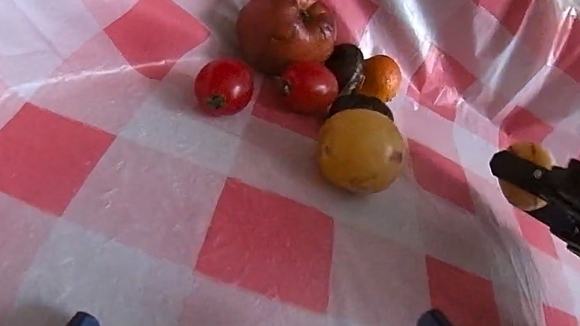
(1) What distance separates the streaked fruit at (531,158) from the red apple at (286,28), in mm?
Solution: 176 millimetres
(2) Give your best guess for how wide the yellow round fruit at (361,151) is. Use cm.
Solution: 4.4 centimetres
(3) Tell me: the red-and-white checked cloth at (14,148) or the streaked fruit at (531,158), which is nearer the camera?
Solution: the red-and-white checked cloth
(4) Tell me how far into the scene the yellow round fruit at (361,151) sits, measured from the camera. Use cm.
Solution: 17.7 centimetres
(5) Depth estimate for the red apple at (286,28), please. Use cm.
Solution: 21.3 centimetres
